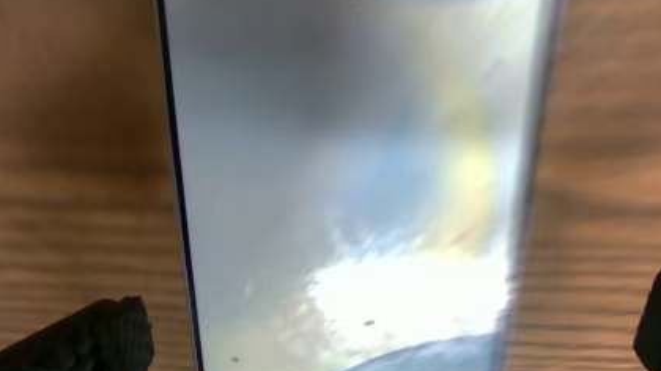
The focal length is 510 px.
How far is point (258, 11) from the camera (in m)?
0.098
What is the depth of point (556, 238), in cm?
12.5
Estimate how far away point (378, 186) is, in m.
0.109
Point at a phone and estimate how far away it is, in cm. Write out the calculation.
Location: (361, 146)
Edge pixels: (172, 146), (535, 146)
Apparent size = 535 - 172 = 363 px
Physical size ≈ 7.9 cm
Depth = focal length * physical size / apparent size = 510 * 7.9 / 363 = 11.1 cm
